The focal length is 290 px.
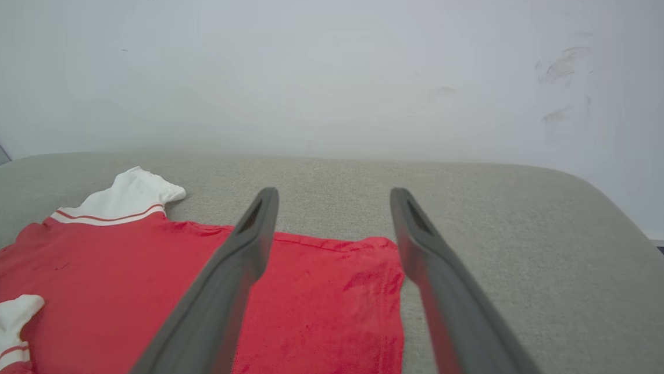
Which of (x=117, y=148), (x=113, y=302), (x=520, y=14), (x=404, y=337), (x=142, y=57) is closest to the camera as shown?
(x=404, y=337)

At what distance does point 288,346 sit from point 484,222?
0.246 metres

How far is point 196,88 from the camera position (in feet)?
1.973

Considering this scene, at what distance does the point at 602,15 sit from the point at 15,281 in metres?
0.848

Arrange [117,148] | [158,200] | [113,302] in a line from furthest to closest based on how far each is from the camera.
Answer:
1. [117,148]
2. [158,200]
3. [113,302]

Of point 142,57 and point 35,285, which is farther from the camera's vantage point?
point 142,57

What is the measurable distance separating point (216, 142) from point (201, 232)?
401 millimetres

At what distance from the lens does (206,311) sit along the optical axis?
2.52 inches

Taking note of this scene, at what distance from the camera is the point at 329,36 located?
501 millimetres

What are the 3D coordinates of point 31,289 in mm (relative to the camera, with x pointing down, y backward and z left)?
(105, -277, 307)

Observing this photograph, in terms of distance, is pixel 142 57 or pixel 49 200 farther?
pixel 142 57

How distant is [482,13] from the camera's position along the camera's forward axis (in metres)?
0.442

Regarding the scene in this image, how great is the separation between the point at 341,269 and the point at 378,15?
423mm

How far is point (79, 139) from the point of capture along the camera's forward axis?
2.474ft

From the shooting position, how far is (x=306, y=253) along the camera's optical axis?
290 mm

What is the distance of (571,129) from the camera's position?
0.519 m

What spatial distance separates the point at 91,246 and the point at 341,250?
28.5 centimetres

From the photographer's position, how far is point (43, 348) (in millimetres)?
229

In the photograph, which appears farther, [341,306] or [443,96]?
[443,96]

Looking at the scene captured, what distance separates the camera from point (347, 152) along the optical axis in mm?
629

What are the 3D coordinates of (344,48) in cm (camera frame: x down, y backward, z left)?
(-25.1, -50.9, -2.2)

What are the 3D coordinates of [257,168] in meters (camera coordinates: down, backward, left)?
(-0.030, -0.448, 0.118)

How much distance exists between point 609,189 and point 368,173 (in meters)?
0.542
